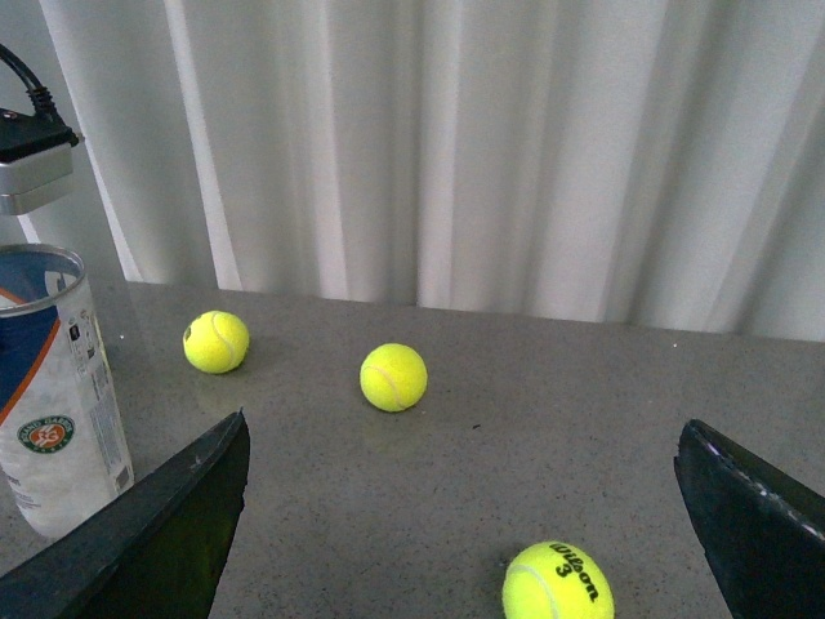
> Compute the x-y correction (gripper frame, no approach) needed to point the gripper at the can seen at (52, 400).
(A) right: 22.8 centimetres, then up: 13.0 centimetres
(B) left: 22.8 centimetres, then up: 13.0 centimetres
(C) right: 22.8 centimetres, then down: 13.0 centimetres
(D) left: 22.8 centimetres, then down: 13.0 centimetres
D
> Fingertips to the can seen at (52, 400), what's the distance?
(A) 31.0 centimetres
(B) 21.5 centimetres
A
